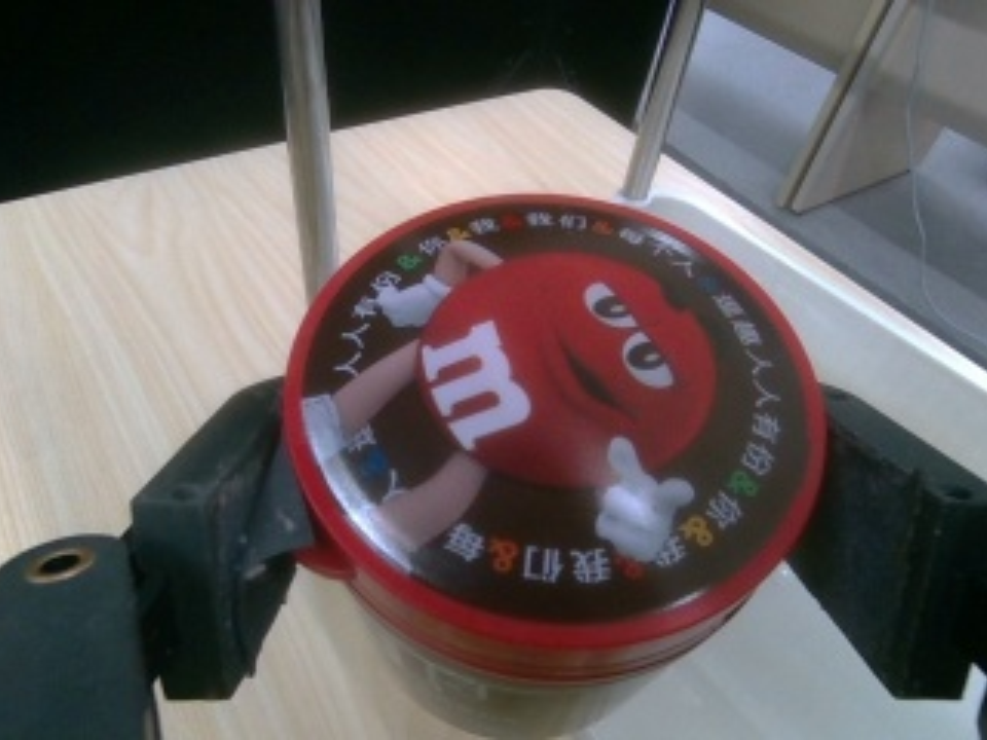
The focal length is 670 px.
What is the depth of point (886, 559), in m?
0.074
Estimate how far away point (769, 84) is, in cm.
226.6
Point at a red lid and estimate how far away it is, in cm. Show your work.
Location: (553, 411)
Opposite edges: (368, 251), (730, 612)
Apparent size = sqrt((730 - 368)^2 + (612 - 251)^2) = 511 px
Physical size: about 6.3 cm
Depth = focal length * physical size / apparent size = 670 * 6.3 / 511 = 8.3 cm
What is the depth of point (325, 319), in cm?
8.6
